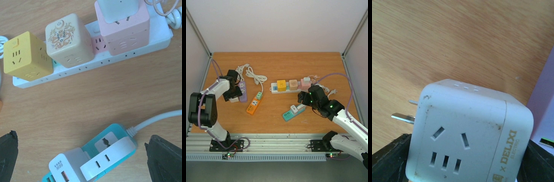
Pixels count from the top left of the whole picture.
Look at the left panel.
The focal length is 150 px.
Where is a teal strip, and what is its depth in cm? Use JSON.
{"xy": [112, 130], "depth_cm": 21.3}
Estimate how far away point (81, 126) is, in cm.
26.4
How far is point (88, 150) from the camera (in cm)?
21.9
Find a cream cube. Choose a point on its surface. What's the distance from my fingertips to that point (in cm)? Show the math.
Where the fingertips would meet: at (82, 142), depth ~ 9.5 cm
Cream cube: at (67, 39), depth ~ 20.6 cm
Forward = object depth - fingertip depth = 20.6 - 9.5 = 11.1 cm
Right of the fingertips ~ -1.9 cm
Down from the fingertips ~ -10.3 cm
Total distance = sqrt(forward**2 + right**2 + down**2) = sqrt(11.1**2 + (-1.9)**2 + (-10.3)**2) = 15.3 cm
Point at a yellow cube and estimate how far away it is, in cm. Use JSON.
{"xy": [25, 57], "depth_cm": 22.9}
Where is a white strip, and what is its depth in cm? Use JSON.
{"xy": [158, 42], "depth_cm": 21.8}
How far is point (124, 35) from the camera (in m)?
0.19
